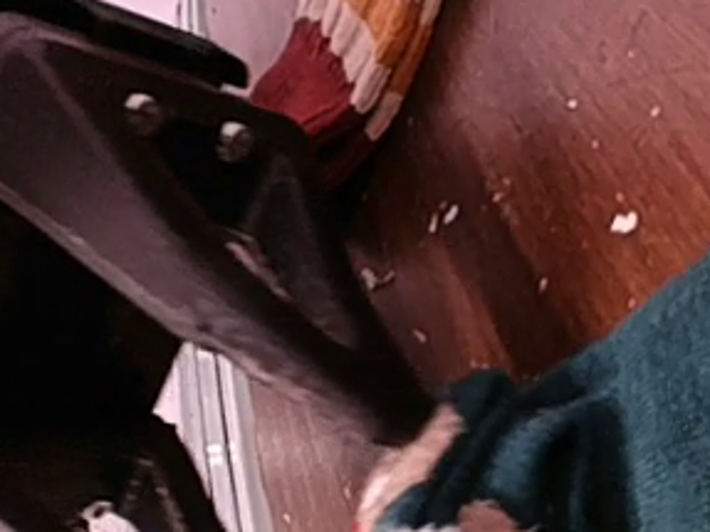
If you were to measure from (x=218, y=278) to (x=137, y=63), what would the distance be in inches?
1.76

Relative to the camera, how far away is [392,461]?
4.04 inches

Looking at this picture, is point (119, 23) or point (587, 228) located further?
point (119, 23)

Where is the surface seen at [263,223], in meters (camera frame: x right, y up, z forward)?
(-0.016, 0.007, 0.149)

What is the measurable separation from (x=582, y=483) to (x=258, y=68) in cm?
26.4

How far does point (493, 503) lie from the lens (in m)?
0.093

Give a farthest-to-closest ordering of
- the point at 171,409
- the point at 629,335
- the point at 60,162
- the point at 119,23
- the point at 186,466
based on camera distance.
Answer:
1. the point at 171,409
2. the point at 186,466
3. the point at 119,23
4. the point at 60,162
5. the point at 629,335

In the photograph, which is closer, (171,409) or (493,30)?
(493,30)

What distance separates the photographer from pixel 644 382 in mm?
86

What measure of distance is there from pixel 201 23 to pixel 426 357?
39.4 cm

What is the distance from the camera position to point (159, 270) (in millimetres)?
109

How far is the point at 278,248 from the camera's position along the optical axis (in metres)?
0.144

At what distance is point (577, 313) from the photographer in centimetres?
11.3

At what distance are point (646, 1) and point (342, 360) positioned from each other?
0.064m

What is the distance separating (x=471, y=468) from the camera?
0.096 metres

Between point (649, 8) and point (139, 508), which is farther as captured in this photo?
point (139, 508)

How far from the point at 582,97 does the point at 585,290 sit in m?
0.029

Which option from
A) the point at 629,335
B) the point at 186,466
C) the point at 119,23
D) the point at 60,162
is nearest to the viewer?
the point at 629,335

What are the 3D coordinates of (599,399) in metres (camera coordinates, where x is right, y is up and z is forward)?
(0.028, -0.015, 0.093)

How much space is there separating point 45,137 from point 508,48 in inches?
3.08

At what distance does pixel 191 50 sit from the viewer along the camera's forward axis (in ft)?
0.521

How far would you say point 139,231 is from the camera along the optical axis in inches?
4.32

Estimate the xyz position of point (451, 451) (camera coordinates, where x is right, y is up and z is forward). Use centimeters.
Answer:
(1.1, -2.2, 9.9)
